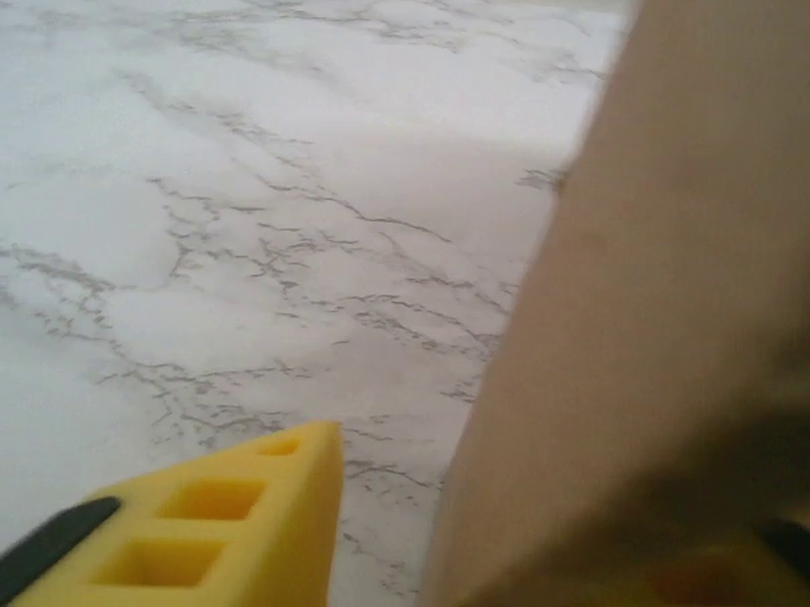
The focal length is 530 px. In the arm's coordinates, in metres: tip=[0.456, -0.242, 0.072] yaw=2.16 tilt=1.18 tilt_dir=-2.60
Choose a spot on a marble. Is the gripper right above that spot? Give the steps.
Marble: pixel (275, 188)
Spot straight below the gripper: (406, 525)
Offset right in the picture ≈ -0.059 m
Offset up in the picture ≈ 0.126 m
Picture right, in the arm's axes = (cos(yaw), sin(yaw)) = (cos(2.16), sin(2.16)) = (-0.556, 0.831)
Picture up, in the arm's axes = (-sin(yaw), cos(yaw)) = (-0.831, -0.556)
Move = offset right × picture right + offset up × picture up = -0.059 × (-0.556, 0.831) + 0.126 × (-0.831, -0.556) = (-0.072, -0.119) m
New position = tip + move = (0.456, -0.242) + (-0.072, -0.119) = (0.384, -0.361) m
Distance to move = √((-0.072)² + (-0.119)²) = 0.139 m
Lined up (within 0.02 m)? 0.139 ≥ 0.02, so no
